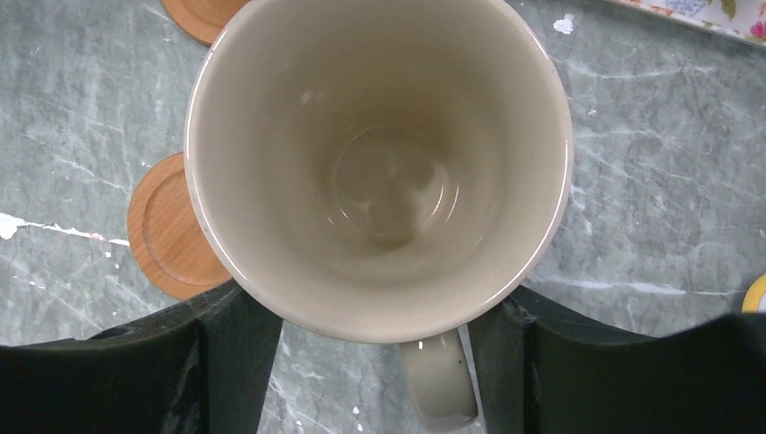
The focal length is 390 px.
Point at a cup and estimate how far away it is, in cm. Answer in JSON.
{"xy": [378, 151], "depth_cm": 15.3}
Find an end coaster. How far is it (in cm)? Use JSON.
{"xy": [173, 255], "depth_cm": 22.8}
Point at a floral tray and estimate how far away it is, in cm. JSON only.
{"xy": [733, 18], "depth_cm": 22.2}
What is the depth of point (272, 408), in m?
0.236
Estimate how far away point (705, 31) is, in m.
0.217
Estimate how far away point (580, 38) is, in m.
0.227
